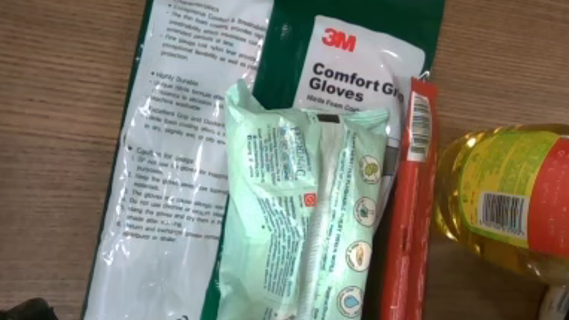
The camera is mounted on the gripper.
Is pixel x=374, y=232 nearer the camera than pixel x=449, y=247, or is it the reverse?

pixel x=374, y=232

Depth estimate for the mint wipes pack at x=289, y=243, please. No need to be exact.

approximately 19 centimeters

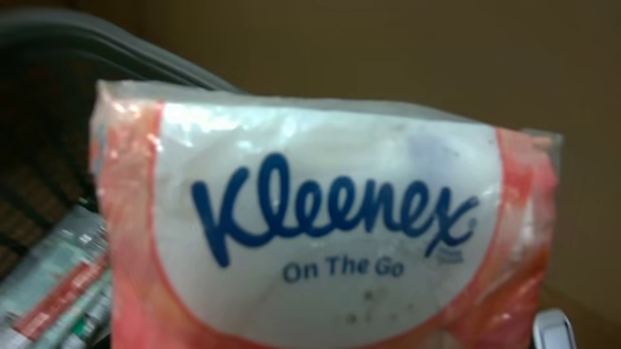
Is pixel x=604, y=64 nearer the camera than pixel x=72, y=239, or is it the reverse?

pixel x=604, y=64

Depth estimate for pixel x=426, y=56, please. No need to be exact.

approximately 40 centimeters

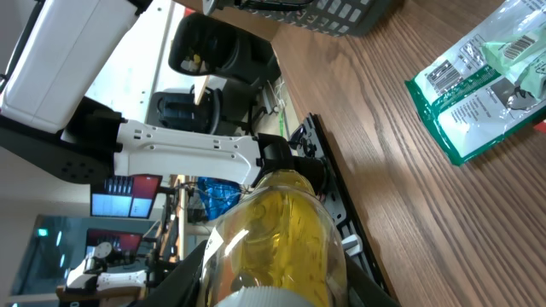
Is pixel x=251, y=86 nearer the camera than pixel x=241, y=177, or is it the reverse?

pixel x=241, y=177

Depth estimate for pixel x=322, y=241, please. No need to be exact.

approximately 8 centimeters

